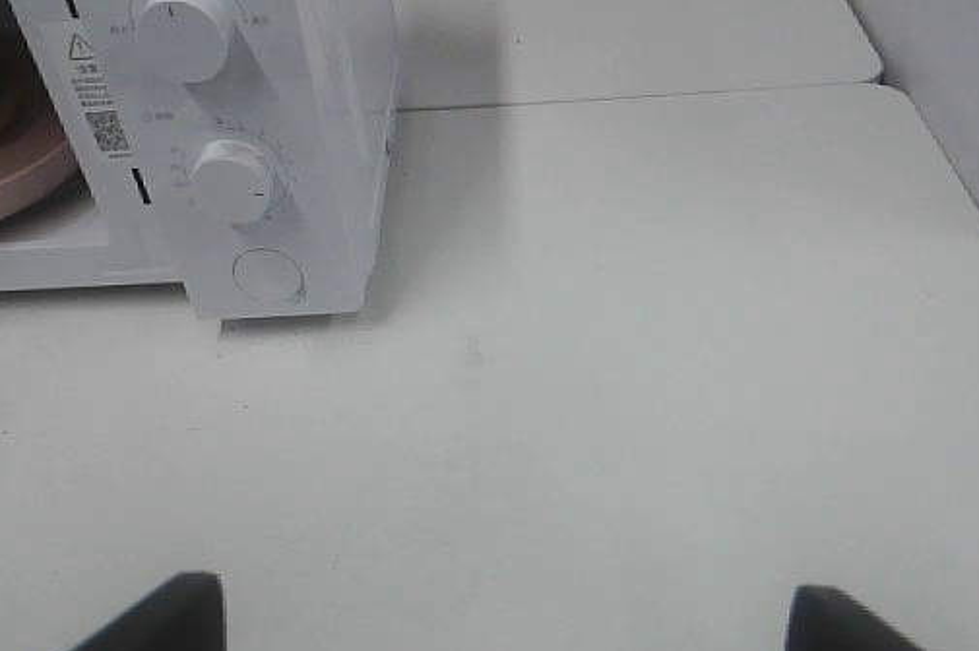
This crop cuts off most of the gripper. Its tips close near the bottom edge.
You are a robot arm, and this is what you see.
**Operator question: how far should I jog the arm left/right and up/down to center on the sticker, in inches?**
Left by 7.1 in, up by 2.6 in

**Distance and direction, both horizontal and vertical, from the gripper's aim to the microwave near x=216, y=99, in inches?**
Left by 4.9 in, up by 1.6 in

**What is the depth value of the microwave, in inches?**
Approx. 16.9 in

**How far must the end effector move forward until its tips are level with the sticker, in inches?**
Approx. 13.3 in

